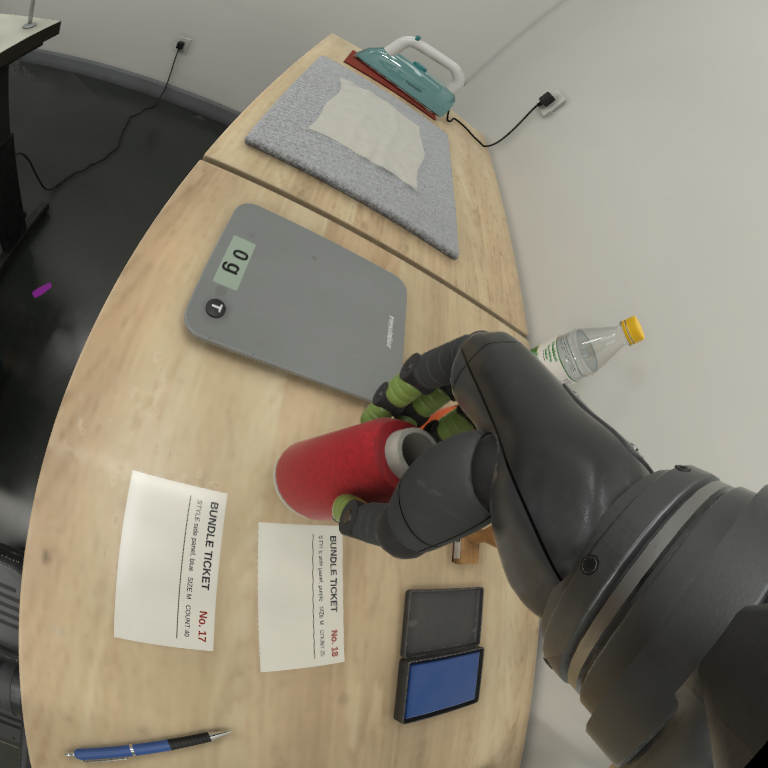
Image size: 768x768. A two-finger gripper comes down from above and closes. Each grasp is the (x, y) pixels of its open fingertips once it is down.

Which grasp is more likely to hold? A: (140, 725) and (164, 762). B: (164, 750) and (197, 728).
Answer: A

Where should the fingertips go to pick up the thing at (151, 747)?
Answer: [[139, 730], [154, 759]]

